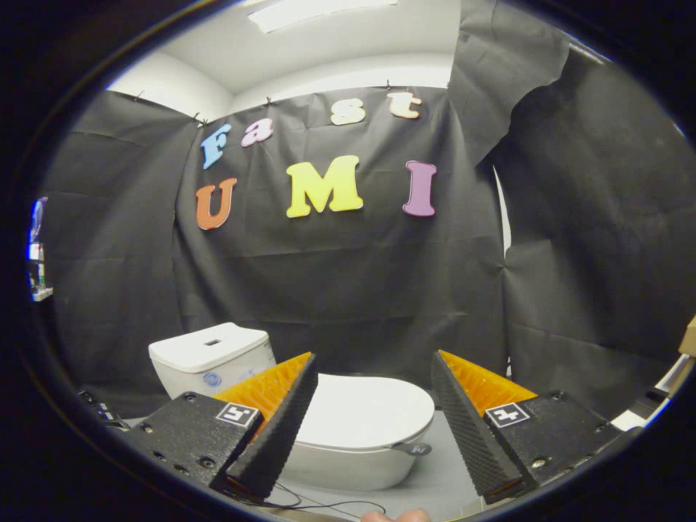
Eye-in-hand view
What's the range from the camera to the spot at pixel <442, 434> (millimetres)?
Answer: 564
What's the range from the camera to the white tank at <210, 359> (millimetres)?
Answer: 426
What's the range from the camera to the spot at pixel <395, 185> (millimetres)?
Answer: 1046
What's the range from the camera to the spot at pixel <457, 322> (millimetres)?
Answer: 971
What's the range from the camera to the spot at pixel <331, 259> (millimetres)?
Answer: 1123
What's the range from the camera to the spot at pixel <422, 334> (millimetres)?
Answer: 1061
